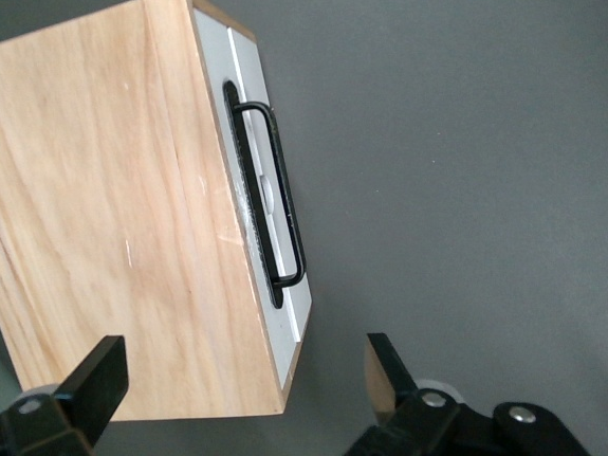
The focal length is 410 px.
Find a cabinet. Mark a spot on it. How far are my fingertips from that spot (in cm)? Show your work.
Where the fingertips would meet: pixel (247, 361), depth: about 16.4 cm
Cabinet: pixel (91, 223), depth: about 34.1 cm
Forward = object depth - fingertip depth = 34.1 - 16.4 = 17.7 cm
Right of the fingertips: about -14.1 cm
Down from the fingertips: about -4.8 cm
Straight-line distance = sqrt(forward^2 + right^2 + down^2) = sqrt(17.7^2 + (-14.1)^2 + (-4.8)^2) = 23.1 cm
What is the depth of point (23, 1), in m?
0.540
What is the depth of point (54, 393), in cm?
11.3
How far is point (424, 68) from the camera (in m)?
0.458
